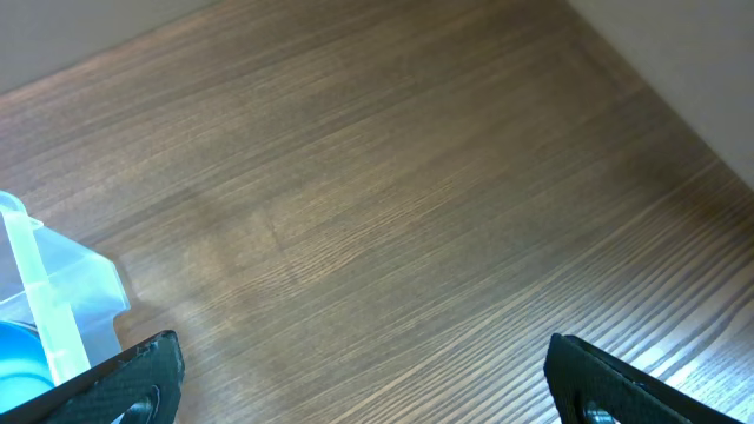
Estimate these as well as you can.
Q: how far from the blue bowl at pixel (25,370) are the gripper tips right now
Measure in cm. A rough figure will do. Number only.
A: 36
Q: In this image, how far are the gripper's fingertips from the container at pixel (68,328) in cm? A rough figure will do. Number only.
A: 26
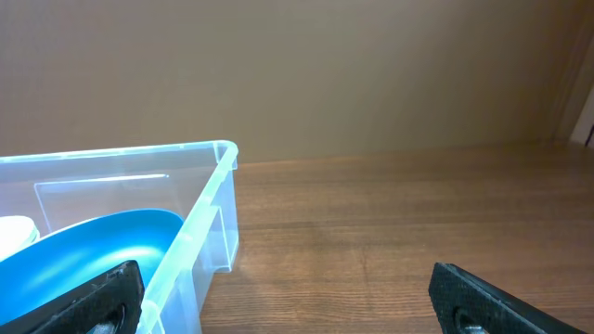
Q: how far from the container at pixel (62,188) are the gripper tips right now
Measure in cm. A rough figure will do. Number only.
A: 44
